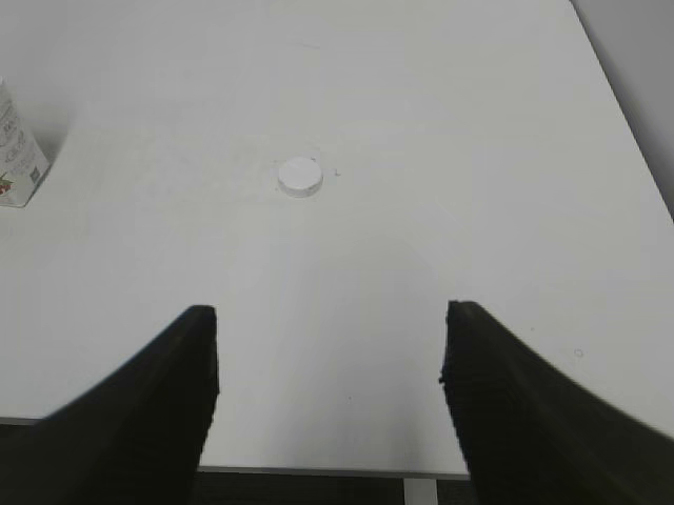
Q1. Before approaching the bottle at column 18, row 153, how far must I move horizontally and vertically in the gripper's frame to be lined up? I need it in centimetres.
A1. 24.1 left / 3.8 down

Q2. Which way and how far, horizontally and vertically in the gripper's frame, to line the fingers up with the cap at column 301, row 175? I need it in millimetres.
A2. 23 left / 70 down

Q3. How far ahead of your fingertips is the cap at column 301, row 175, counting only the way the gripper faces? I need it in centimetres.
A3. 34.2

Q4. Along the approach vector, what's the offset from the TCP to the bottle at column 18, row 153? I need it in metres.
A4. 0.302

